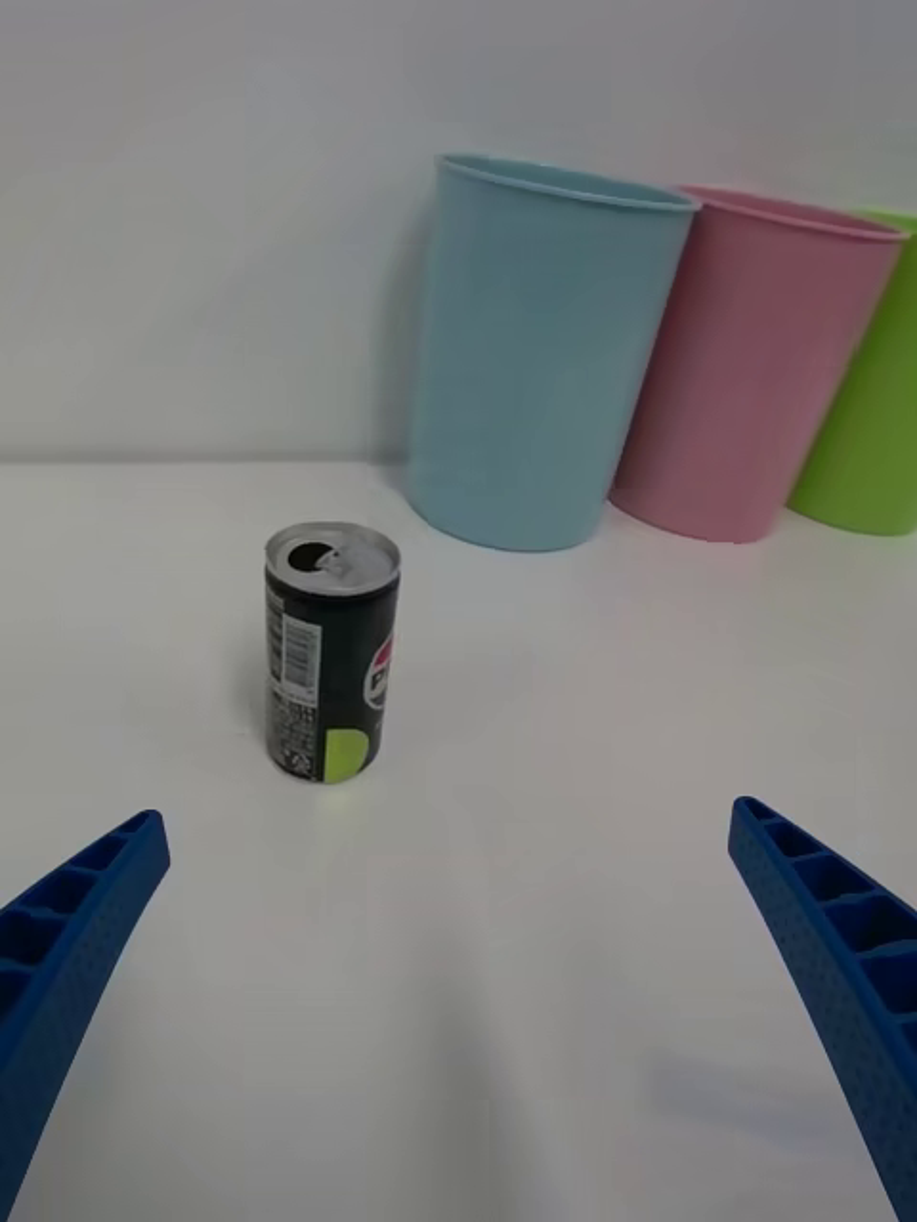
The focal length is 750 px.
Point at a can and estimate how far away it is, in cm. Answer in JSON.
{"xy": [333, 653], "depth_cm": 28.7}
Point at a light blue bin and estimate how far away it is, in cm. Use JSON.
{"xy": [537, 356], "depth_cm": 44.3}
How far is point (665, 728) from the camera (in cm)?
38.5
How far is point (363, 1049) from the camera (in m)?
0.23
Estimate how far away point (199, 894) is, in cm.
27.3
